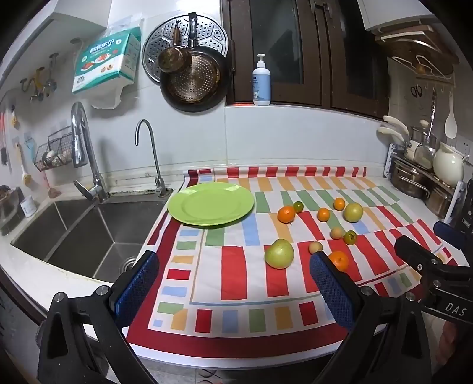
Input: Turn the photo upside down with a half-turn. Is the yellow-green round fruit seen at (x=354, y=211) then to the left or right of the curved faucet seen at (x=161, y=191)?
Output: Left.
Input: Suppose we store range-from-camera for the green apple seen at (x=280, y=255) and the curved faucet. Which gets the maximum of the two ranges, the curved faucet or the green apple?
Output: The curved faucet.
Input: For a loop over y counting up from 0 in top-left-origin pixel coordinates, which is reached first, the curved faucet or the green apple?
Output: The curved faucet.
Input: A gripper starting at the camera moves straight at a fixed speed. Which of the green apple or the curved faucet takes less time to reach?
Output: The green apple.
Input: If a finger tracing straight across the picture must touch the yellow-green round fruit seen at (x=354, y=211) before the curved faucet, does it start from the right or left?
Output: Right.
